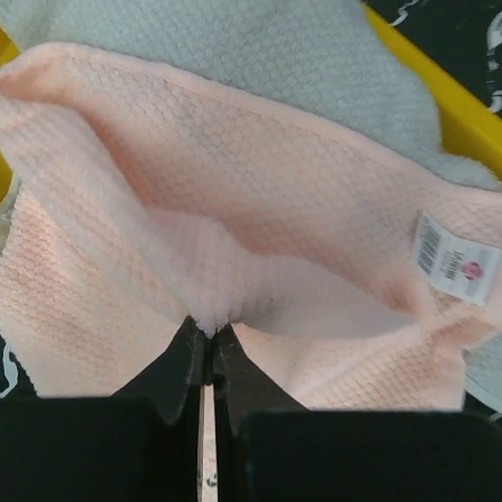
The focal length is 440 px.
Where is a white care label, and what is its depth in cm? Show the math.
Pixel: (459, 267)
Endpoints: (415, 243), (493, 281)
Size in the image = √((493 - 415)² + (281 - 243)²) = 87 px
True size ≈ 4.3 cm
Distance from the camera = focal length · true size / size in the image = 440 · 4.3 / 87 = 21.7 cm
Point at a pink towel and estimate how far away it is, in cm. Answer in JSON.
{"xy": [182, 194], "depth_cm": 18.6}
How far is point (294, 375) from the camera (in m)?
0.213
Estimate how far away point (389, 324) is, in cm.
20.6
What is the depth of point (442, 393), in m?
0.219
